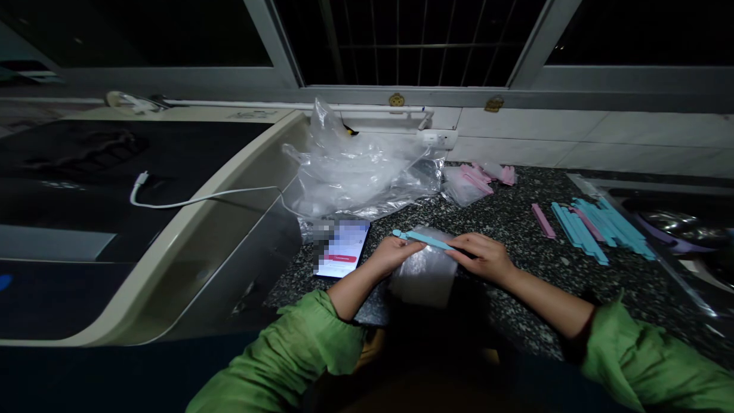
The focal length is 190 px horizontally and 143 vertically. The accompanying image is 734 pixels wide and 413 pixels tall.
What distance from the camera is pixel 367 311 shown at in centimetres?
29.5

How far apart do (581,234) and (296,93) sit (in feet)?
2.724

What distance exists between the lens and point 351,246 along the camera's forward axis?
37.6 cm

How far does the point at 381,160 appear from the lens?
19.67 inches

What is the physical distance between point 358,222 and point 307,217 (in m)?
0.129

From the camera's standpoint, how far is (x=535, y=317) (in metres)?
0.254

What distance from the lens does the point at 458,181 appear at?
0.501 metres

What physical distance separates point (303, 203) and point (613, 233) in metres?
0.687

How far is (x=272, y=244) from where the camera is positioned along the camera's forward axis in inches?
16.17

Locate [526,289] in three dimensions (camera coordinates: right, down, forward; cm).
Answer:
(22.8, 15.8, 24.2)

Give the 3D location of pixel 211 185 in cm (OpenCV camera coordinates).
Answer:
(-21.6, -4.0, 29.3)

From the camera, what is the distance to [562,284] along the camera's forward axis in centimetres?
28.1

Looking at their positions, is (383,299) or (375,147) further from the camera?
(375,147)

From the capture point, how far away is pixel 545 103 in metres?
0.393

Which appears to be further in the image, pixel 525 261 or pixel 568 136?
pixel 568 136

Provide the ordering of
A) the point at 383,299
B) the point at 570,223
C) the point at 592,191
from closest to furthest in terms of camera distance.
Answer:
the point at 383,299, the point at 570,223, the point at 592,191

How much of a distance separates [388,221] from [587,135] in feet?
1.986

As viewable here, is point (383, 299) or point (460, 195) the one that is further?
point (460, 195)

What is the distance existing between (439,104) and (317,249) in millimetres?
546

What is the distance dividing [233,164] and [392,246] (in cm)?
30.1

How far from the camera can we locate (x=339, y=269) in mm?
345

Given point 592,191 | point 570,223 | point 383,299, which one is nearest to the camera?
point 383,299

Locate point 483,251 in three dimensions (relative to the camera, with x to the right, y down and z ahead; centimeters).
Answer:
(17.3, 8.8, 25.9)
